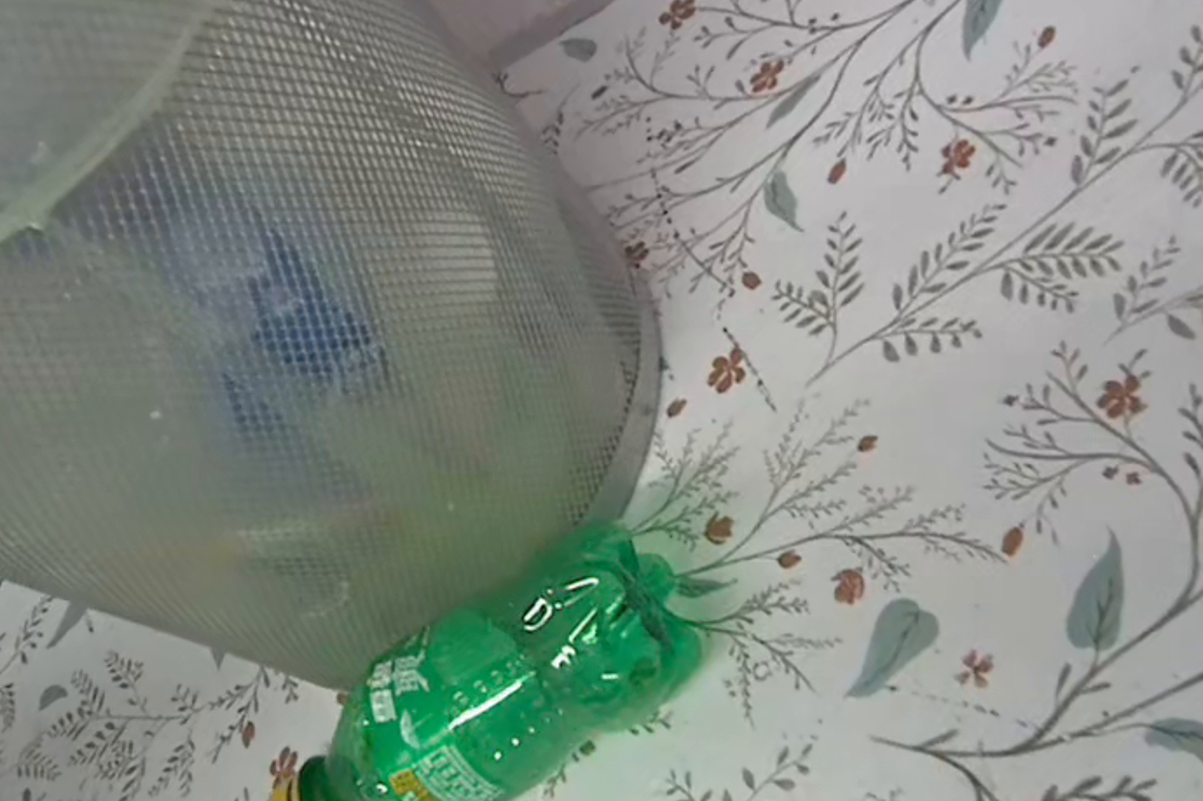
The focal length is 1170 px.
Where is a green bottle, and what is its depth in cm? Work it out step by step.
Location: (556, 662)
Opposite edges: (424, 630), (526, 791)
Apparent size = sqrt((526 - 424)^2 + (791 - 630)^2) = 191 px
Physical size: about 5.8 cm
Depth = focal length * physical size / apparent size = 1170 * 5.8 / 191 = 35.5 cm
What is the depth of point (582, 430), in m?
0.414
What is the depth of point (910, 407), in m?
0.389
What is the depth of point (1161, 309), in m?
0.354
